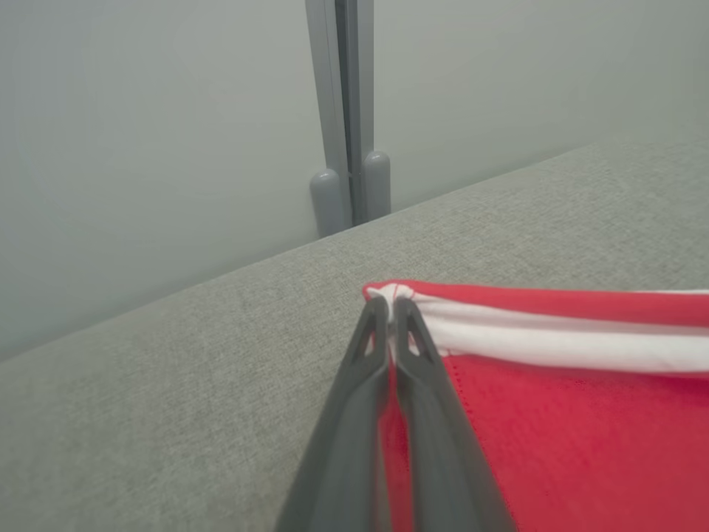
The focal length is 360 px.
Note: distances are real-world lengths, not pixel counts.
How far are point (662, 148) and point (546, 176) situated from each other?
113mm

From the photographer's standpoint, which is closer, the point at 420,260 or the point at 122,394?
the point at 122,394

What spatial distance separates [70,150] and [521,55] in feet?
1.632

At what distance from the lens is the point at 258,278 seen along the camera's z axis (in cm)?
18.2

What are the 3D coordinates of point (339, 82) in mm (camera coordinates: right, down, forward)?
(-16, -191, 377)

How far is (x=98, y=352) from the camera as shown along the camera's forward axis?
0.523 feet

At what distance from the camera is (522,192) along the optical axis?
216mm

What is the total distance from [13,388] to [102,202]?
0.817 ft

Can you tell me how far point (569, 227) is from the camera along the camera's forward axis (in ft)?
0.611

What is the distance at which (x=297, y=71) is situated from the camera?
1.131ft

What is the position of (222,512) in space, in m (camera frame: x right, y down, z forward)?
(-0.038, 0.071, 0.109)

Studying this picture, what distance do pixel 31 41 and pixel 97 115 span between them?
0.061 metres

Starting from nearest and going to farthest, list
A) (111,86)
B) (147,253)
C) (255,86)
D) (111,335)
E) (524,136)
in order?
(111,335)
(111,86)
(255,86)
(147,253)
(524,136)

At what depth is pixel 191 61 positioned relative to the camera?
0.304 meters

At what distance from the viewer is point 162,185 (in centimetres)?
36.6

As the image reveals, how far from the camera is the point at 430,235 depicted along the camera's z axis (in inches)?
7.64

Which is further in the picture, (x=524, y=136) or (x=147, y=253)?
(x=524, y=136)

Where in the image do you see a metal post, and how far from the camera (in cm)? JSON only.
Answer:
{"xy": [345, 111], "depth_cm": 41.4}
